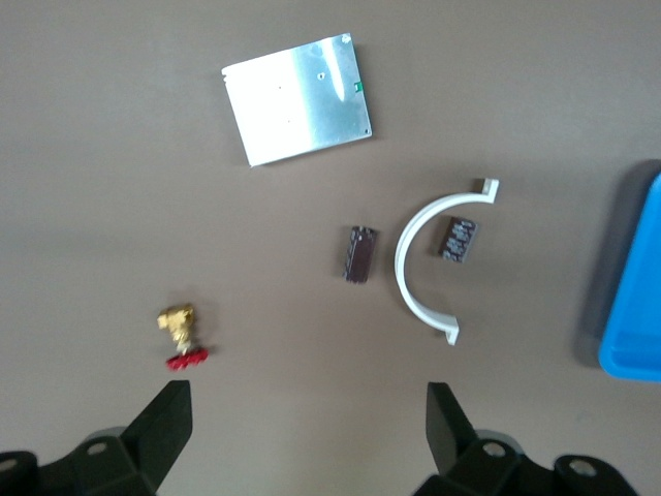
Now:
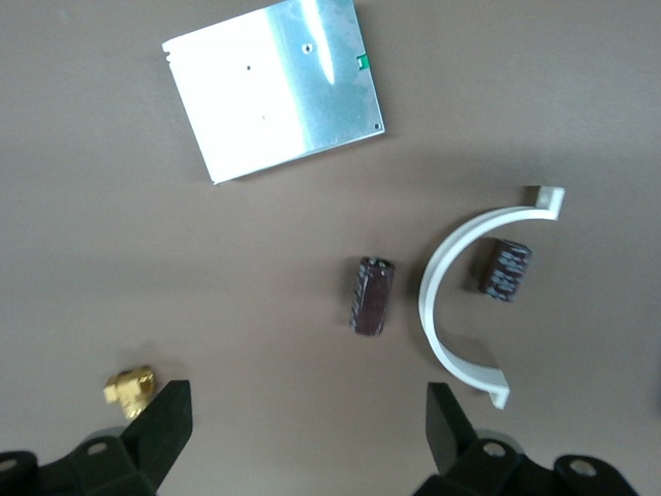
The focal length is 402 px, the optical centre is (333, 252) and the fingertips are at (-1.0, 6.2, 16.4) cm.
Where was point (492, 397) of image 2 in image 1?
[447, 336]
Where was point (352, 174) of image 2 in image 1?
[349, 164]
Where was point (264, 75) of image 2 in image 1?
[289, 93]
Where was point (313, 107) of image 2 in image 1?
[323, 116]
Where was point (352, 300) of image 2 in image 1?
[345, 257]
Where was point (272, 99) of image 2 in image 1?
[294, 109]
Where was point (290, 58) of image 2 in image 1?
[308, 82]
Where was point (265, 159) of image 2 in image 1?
[286, 151]
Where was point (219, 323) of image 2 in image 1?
[245, 272]
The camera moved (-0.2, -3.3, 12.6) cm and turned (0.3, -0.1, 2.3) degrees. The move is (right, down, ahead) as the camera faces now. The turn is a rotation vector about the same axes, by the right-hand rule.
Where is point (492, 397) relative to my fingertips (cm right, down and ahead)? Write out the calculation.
Match in image 1: (447, 336)
Lens distortion: small
Corrected for the turn = (447, 336) rotated by (-0.3, 0.1, -2.3) degrees = (451, 334)
Shift in y = 334 - 397 = -63 px
Pixels from centre = 334 - 252 = 82 px
Depth = (focal length × move down - pixels from centre × move ahead) / shift = (402 × (-3.3) - 82 × 12.6) / (-63) = (-1326.6 - 1033.2) / (-63) = -2359.8 / (-63) = 37.5 cm
Right of the camera ≈ 14.9 cm
Down from the camera ≈ 13.7 cm
Offset = (right, down, depth) - fingertips = (14.9, 13.7, 37.5) - (-1.0, 6.2, 16.4) = (15.9, 7.5, 21.1) cm
Between the fingers? no
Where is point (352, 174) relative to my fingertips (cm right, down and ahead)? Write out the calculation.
Match in image 1: (349, 164)
Lens distortion: small
Corrected for the turn = (349, 164) rotated by (-0.3, 0.1, -2.3) degrees = (346, 166)
Shift in y = 166 - 174 = -8 px, too small to triangulate
Depth by eye ≈ 32.7 cm
Right of the camera = (x - centre x) × depth / focal length = (352 - 333) × 32.7 / 402 = 1.5 cm
Down from the camera = (y - centre y) × depth / focal length = (174 - 252) × 32.7 / 402 = -6.3 cm
Offset = (right, down, depth) - fingertips = (1.5, -6.3, 32.7) - (-1.0, 6.2, 16.4) = (2.5, -12.5, 16.3) cm
Between the fingers? no
